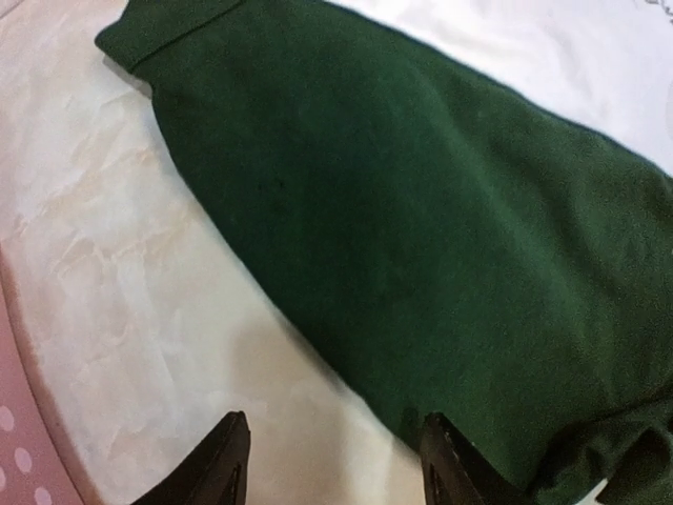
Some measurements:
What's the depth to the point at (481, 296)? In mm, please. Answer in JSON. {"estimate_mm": 115}
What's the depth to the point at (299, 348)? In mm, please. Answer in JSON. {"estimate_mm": 111}
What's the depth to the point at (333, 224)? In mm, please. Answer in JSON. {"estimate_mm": 114}
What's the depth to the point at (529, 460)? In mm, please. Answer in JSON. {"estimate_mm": 112}
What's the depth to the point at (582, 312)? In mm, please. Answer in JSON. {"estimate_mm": 119}
